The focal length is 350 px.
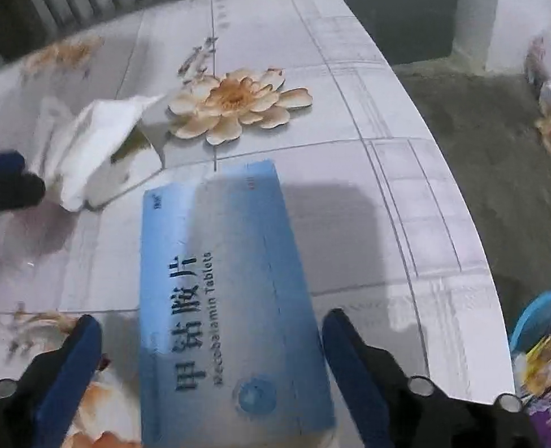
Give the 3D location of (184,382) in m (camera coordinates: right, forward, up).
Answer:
(-0.031, 0.112, -0.057)

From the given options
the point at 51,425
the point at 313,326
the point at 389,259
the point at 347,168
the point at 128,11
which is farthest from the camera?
the point at 128,11

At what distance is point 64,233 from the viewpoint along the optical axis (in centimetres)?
19.9

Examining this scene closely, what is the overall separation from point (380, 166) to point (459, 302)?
0.094 metres

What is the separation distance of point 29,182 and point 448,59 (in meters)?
1.387

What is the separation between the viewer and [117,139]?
0.181m

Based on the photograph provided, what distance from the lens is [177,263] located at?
0.142m

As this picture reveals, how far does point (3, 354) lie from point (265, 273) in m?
0.167

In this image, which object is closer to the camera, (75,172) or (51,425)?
(51,425)

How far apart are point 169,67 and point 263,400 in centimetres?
30.3

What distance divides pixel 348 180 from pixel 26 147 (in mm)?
290

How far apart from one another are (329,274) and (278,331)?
53mm

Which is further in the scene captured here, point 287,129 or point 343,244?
point 287,129

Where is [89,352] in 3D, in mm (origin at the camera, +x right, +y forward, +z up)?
(-55, 89, -39)

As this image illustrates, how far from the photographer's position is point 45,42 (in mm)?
1900

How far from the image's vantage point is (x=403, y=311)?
0.153m

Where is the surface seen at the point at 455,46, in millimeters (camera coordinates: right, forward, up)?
(753, 1122, 687)

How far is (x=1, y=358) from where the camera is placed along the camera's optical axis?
14.9 centimetres

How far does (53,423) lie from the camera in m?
0.061

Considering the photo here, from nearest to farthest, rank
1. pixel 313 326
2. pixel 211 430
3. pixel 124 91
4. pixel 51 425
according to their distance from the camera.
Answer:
pixel 51 425 < pixel 211 430 < pixel 313 326 < pixel 124 91

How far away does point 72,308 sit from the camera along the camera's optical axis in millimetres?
167

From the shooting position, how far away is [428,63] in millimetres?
1092

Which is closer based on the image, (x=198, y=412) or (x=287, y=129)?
(x=198, y=412)
